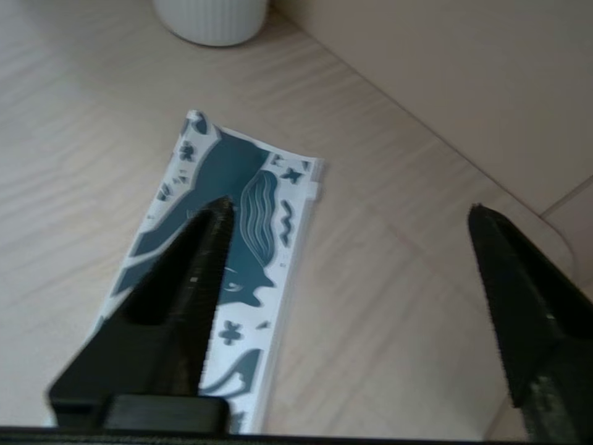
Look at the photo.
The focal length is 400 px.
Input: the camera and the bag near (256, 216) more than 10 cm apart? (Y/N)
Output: Y.
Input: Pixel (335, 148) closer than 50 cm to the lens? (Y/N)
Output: Y.
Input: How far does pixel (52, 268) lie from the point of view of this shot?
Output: 21.8 cm.
